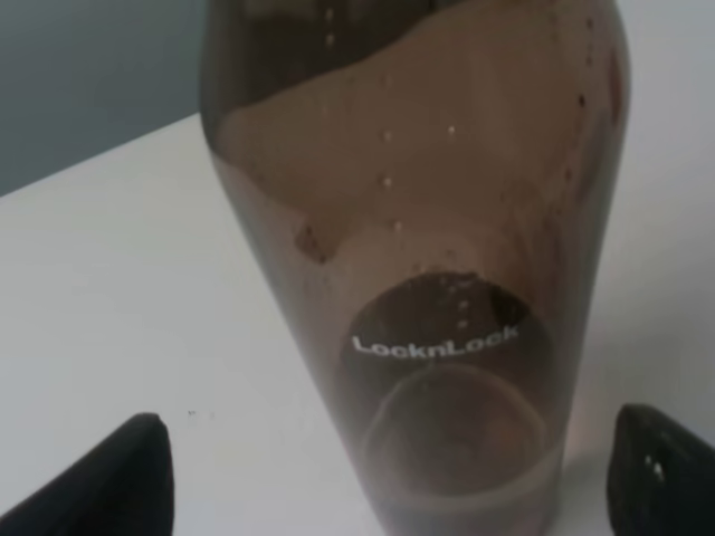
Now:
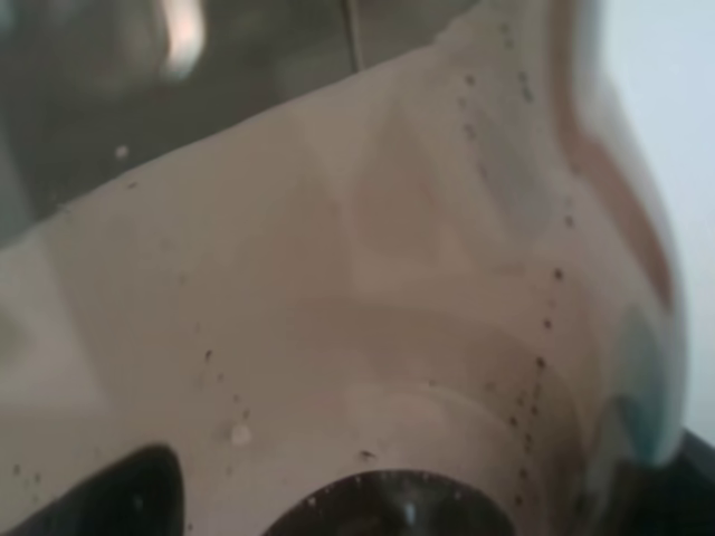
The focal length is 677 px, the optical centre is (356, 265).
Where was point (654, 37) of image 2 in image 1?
out of view
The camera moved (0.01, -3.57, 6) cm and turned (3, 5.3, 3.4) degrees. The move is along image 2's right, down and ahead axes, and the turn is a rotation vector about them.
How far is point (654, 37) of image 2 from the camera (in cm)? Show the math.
Match in image 1: out of view, so can't triangulate
Estimated depth: about 33.4 cm
